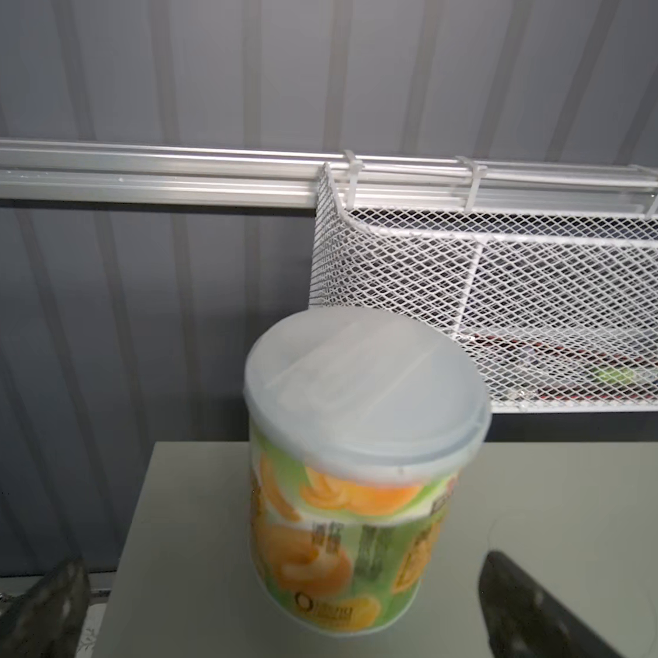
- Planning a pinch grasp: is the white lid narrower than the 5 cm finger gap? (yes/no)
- no
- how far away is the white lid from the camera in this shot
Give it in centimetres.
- 11.3 cm
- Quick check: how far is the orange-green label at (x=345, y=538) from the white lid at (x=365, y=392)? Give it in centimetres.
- 4.0 cm
